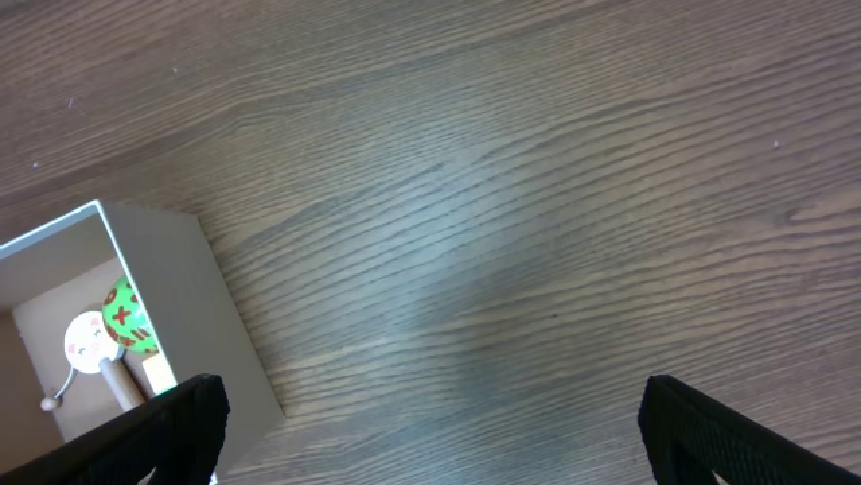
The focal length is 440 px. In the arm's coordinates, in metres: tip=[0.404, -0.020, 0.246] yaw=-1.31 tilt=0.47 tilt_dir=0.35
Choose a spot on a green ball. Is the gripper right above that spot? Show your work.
Green ball: pixel (127, 324)
Where the gripper would land: (442, 297)
Gap right in the picture ≈ -0.216 m
Gap up in the picture ≈ -0.016 m
Picture right, in the arm's axes = (cos(yaw), sin(yaw)) = (cos(-1.31), sin(-1.31)) = (0.258, -0.966)
Picture up, in the arm's axes = (-sin(yaw), cos(yaw)) = (0.966, 0.258)
Move = gap right × picture right + gap up × picture up = -0.216 × (0.258, -0.966) + (-0.016) × (0.966, 0.258) = (-0.071, 0.205) m
Target = tip + move = (0.404, -0.020) + (-0.071, 0.205) = (0.333, 0.185) m
Distance to move = √((-0.071)² + 0.205²) = 0.217 m
Lined up (within 0.02 m)? 0.217 ≥ 0.02, so no
